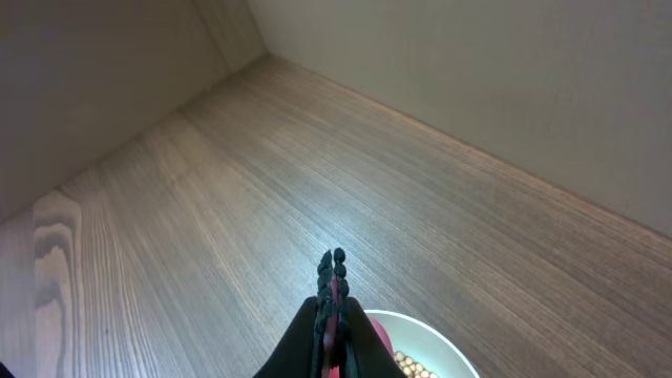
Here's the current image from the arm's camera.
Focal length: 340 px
Which is further off, the surface at 223,318 or the surface at 233,179?
=> The more distant is the surface at 233,179.
What's the range from the camera to the surface at 87,56 (mm)?
=> 667 mm or so.
From the viewpoint of this shot, is the surface at 633,237 under 200 mm away?
=> Nope
